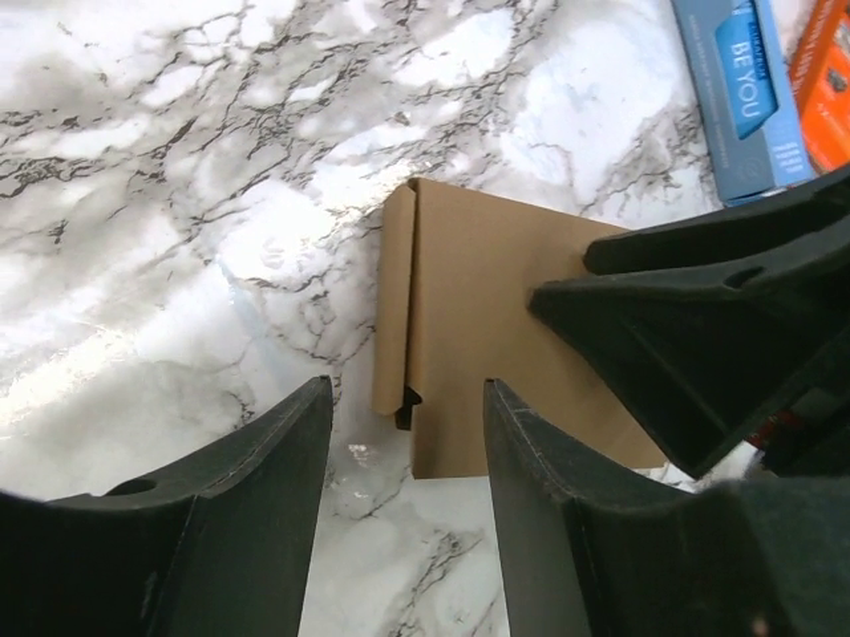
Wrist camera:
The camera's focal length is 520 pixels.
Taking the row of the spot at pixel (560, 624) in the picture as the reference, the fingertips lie above it.
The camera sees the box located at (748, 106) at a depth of 11.4 inches.
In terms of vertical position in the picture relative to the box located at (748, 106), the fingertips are further down.
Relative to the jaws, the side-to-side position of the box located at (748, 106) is 7.3 inches right.
